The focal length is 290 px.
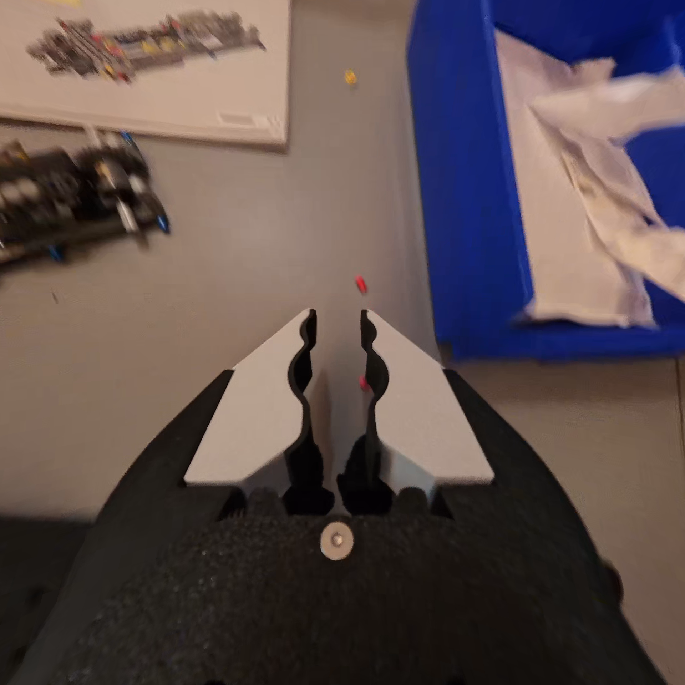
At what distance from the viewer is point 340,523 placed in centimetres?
5.2

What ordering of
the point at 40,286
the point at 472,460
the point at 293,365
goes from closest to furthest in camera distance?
the point at 472,460 < the point at 293,365 < the point at 40,286

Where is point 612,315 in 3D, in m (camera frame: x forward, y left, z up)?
(0.192, -0.180, 0.018)

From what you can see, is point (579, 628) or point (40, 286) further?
point (40, 286)

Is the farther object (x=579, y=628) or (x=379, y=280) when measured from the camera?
(x=379, y=280)

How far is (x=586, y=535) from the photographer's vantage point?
0.054 m

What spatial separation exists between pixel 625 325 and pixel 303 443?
0.234 meters

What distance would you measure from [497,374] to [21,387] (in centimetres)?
30.1

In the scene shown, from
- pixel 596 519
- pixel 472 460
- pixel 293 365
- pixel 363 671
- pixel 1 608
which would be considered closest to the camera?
pixel 363 671

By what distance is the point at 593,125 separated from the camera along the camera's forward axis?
0.197 m

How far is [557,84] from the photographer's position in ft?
0.833

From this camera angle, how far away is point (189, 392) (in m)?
0.179

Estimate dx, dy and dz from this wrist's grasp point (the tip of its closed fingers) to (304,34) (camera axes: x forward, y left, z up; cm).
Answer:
(8.4, 3.0, 23.9)

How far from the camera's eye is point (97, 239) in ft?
0.614

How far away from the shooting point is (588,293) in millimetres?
183

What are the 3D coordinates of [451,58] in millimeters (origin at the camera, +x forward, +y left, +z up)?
(162, -62, 160)

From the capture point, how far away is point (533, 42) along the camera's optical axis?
250 millimetres

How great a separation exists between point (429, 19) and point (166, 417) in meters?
0.313

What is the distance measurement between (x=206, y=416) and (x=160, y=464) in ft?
0.049

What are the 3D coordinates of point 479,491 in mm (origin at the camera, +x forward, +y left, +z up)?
(61, -29, -32)

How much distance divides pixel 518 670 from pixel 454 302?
0.513 feet

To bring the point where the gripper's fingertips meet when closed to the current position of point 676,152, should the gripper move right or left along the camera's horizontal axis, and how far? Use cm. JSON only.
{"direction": "right", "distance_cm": 25.2}

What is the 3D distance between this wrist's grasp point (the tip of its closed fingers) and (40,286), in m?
0.188

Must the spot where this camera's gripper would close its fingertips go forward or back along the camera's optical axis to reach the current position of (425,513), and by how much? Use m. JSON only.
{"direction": "back", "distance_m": 0.095}

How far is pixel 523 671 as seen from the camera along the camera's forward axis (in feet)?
0.121

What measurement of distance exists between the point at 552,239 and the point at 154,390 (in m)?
0.264

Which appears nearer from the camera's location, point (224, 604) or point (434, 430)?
point (224, 604)
